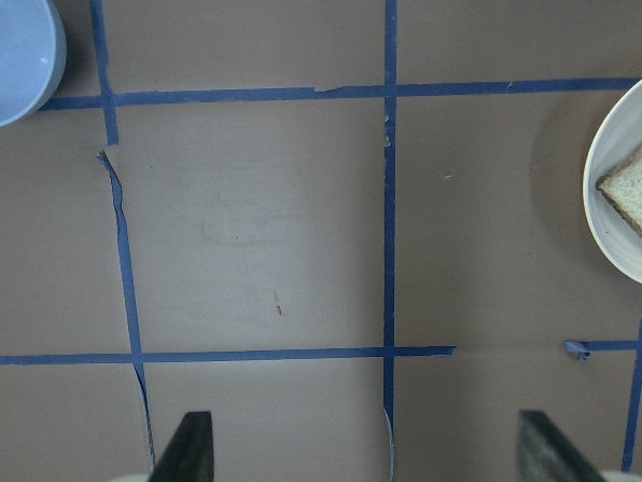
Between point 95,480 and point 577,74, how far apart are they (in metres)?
0.595

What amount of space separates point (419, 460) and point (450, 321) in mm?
150

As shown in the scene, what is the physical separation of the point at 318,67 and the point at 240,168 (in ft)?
0.355

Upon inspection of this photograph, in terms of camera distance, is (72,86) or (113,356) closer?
(72,86)

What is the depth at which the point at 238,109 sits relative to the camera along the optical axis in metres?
0.427

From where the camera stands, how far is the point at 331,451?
49.8cm

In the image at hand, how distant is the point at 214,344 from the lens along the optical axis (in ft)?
1.556

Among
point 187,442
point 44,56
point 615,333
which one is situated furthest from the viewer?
point 615,333

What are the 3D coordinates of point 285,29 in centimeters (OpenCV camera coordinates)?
(-2.9, -17.4, 41.3)

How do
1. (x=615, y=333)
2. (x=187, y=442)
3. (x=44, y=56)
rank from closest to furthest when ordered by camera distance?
(x=187, y=442), (x=44, y=56), (x=615, y=333)

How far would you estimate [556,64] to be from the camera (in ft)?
1.369

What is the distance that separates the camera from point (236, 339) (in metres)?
0.473

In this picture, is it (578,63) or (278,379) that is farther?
(278,379)

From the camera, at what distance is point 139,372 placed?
48.1 centimetres

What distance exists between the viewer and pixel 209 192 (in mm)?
442

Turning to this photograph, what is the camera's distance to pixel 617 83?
0.420 m

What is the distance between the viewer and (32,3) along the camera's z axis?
40.0 cm

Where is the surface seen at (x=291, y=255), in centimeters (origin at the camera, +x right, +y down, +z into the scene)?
(-2.7, 1.3, 45.5)

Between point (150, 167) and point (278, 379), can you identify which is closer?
point (150, 167)

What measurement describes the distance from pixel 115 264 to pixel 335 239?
202 mm

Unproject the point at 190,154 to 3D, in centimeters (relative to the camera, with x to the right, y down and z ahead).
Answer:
(-11.4, -7.5, 43.5)

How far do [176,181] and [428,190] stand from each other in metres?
0.222

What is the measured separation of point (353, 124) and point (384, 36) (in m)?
0.075
